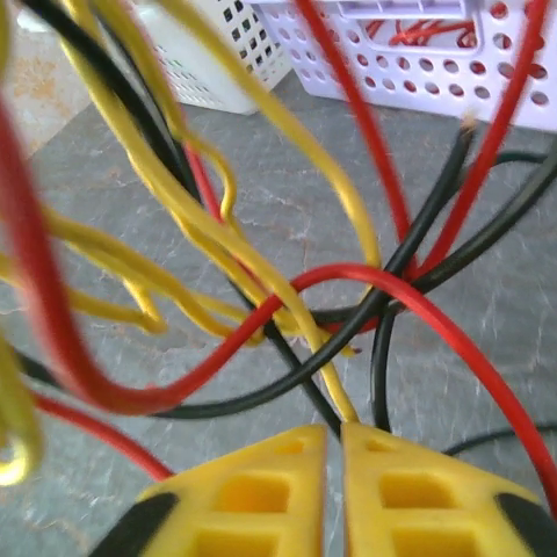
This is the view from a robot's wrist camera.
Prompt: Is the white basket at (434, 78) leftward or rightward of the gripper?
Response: Relative to the end effector, the white basket at (434, 78) falls on the right.

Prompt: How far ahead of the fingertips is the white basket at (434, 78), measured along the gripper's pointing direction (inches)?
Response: In the gripper's forward direction, the gap from the tips to the white basket at (434, 78) measures 7.7 inches.

